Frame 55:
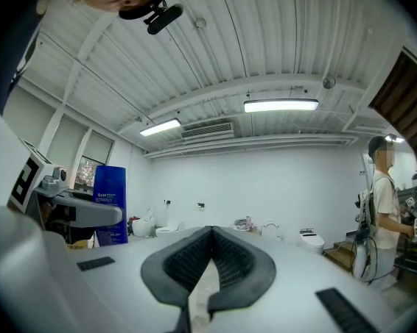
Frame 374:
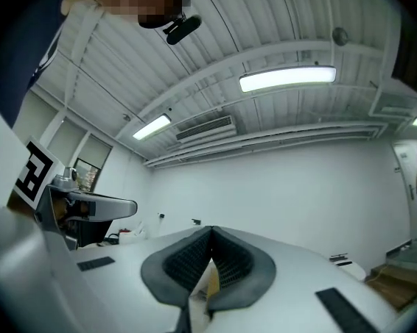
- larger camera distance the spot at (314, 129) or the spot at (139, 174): spot at (139, 174)
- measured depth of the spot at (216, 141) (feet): 6.8
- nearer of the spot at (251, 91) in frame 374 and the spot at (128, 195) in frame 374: spot at (251, 91) in frame 374
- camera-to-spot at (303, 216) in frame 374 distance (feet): 4.1
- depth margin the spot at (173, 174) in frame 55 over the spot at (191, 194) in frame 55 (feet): 1.5
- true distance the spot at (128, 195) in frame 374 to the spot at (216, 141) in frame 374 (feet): 9.5
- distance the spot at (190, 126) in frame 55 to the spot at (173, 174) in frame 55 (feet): 5.1
